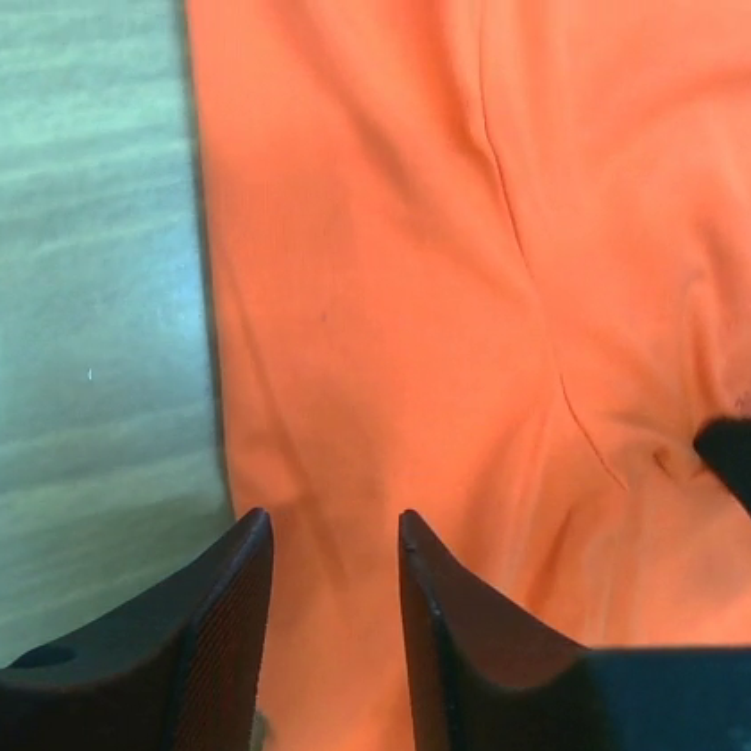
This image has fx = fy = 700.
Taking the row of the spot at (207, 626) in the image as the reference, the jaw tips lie above it.
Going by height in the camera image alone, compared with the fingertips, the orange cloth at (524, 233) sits higher.
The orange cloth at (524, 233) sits 9.8 centimeters from the gripper's fingertips.
